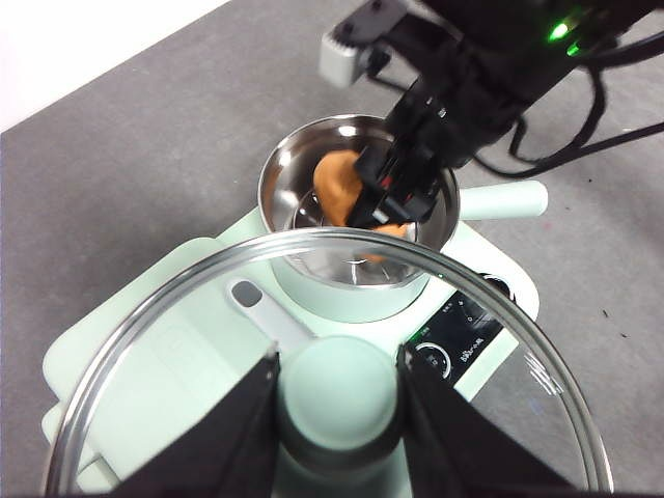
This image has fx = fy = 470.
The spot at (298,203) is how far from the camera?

About 386 mm

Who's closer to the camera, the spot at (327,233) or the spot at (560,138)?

The spot at (327,233)

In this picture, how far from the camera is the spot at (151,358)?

About 353 mm

